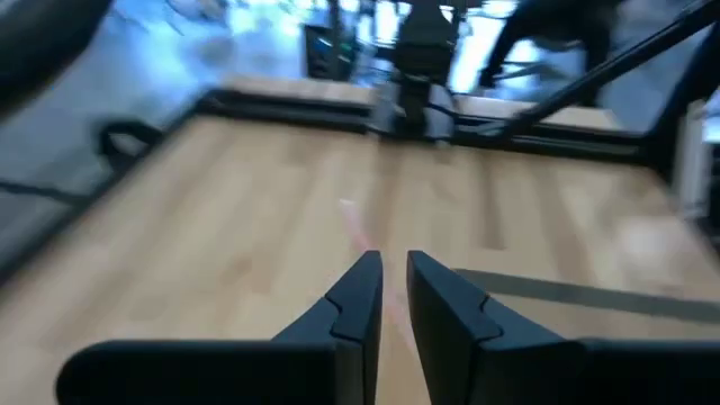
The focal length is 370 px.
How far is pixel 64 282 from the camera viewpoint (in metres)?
0.367

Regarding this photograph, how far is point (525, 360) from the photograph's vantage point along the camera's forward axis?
0.145 ft

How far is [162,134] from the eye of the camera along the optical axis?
0.556 meters

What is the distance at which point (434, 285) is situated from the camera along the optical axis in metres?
0.081

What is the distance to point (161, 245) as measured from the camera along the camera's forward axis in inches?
16.09

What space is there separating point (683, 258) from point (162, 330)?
557 mm

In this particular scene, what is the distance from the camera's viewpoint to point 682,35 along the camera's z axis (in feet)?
1.407

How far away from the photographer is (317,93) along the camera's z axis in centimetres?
68.6

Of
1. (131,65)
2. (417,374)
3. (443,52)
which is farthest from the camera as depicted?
(131,65)

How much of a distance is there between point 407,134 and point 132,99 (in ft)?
8.881

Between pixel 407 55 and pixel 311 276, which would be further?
pixel 407 55

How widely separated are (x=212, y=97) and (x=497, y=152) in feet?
1.654

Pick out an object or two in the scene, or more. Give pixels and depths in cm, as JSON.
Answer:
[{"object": "utensil", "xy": [359, 230], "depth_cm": 43.4}]

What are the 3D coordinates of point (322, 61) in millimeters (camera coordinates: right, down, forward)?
(-267, -960, 2412)

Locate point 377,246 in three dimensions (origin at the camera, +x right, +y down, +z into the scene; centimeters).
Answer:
(1.7, 4.6, 41.4)

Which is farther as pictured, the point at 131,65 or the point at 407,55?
the point at 131,65

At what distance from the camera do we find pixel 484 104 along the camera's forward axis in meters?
0.668

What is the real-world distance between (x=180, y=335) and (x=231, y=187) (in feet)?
0.714
